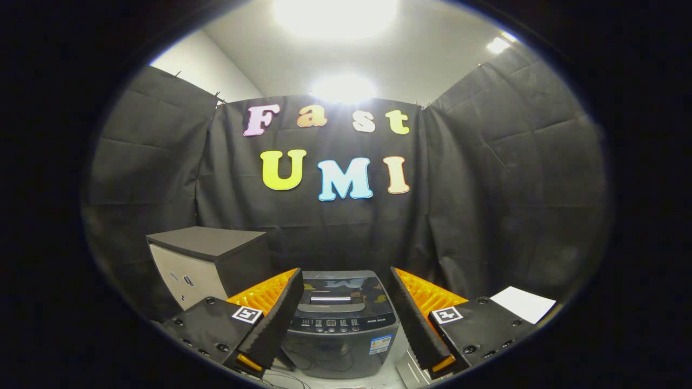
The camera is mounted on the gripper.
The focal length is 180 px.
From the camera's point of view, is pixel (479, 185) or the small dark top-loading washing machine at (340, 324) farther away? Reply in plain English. Comparing the small dark top-loading washing machine at (340, 324) with pixel (479, 185), the object at greater depth is pixel (479, 185).
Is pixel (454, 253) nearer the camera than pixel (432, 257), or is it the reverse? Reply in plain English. Between pixel (454, 253) and pixel (432, 257), the one that comes first in depth is pixel (454, 253).
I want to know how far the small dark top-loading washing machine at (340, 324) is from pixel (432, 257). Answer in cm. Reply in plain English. The segment joining the small dark top-loading washing machine at (340, 324) and pixel (432, 257) has a length of 103cm.
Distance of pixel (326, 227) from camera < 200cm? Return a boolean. true
